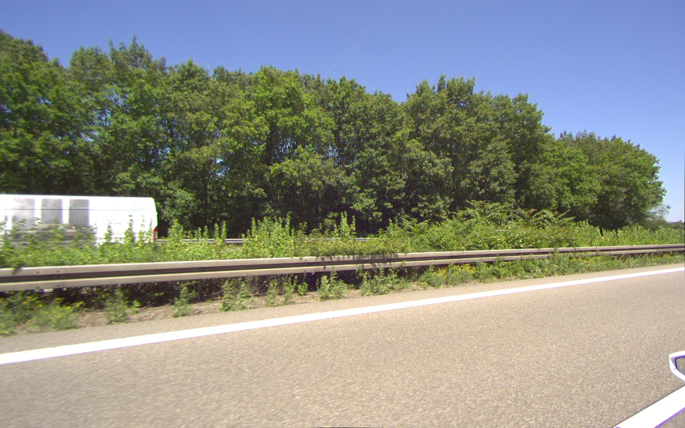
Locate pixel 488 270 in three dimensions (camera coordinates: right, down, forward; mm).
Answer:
(3823, 1388, 9395)

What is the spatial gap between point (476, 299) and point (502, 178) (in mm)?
41571

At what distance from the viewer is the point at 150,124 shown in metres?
31.0

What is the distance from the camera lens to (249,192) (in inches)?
1394

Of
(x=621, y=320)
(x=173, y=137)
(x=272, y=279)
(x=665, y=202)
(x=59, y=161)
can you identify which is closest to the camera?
(x=621, y=320)

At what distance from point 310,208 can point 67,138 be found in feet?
71.6

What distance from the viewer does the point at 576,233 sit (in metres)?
14.2

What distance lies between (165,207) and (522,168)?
47887 mm

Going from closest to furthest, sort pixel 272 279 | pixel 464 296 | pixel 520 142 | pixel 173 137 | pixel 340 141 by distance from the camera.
1. pixel 464 296
2. pixel 272 279
3. pixel 173 137
4. pixel 340 141
5. pixel 520 142

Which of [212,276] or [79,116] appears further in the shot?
[79,116]

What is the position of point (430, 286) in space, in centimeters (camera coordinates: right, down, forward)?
(182, 144, 747)

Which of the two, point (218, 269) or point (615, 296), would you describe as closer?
point (218, 269)

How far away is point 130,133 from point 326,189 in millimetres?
21619

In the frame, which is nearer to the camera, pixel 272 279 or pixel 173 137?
pixel 272 279

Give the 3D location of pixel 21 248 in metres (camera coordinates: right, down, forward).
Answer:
(-5.07, 0.49, 5.50)

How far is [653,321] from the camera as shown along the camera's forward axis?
17.4 feet

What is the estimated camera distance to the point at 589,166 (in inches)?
2156

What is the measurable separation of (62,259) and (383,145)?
38783 mm

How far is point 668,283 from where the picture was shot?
28.3 ft

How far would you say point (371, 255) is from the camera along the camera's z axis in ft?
25.1

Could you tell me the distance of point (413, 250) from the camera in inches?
325

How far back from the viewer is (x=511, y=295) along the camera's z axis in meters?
6.85

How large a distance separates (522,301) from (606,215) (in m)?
73.2
